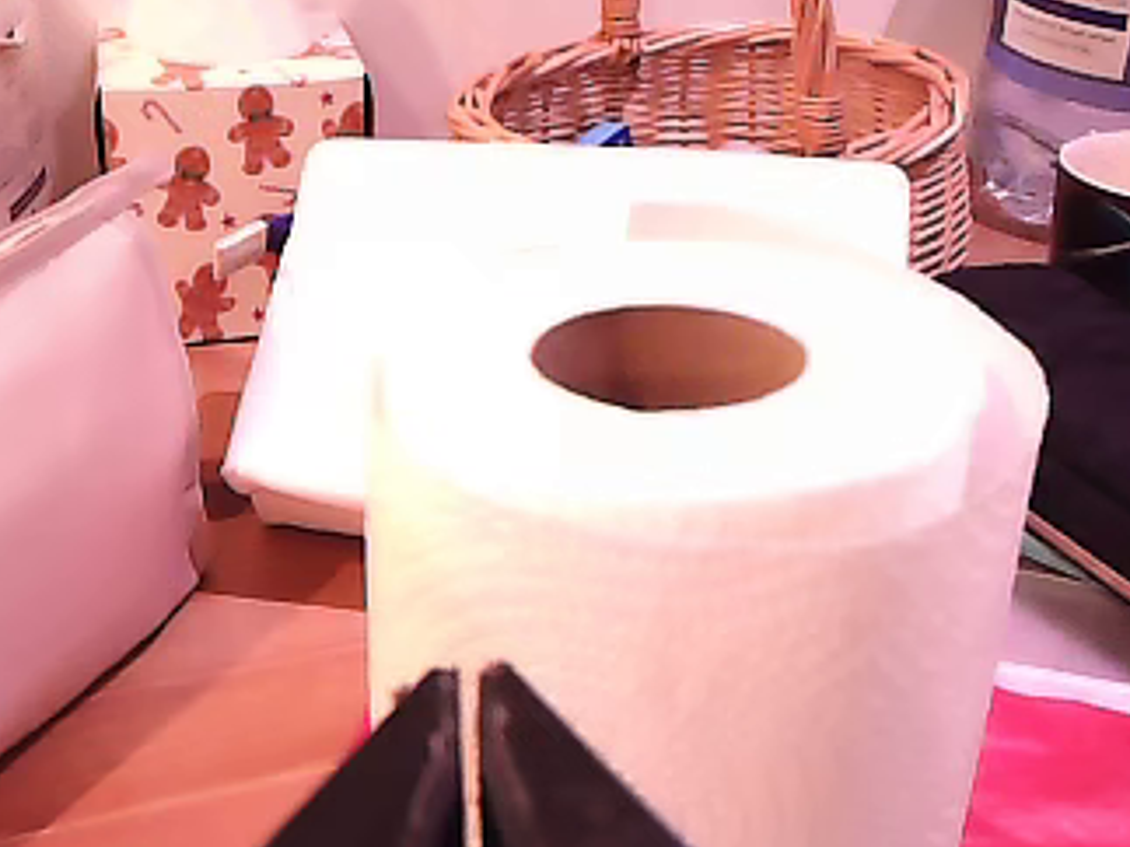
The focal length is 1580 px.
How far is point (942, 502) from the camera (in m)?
0.220
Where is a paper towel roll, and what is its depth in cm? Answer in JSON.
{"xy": [708, 484], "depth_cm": 21.2}
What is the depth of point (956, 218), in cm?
60.8
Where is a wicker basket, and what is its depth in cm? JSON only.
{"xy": [760, 110], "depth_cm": 73.7}
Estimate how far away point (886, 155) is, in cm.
58.2
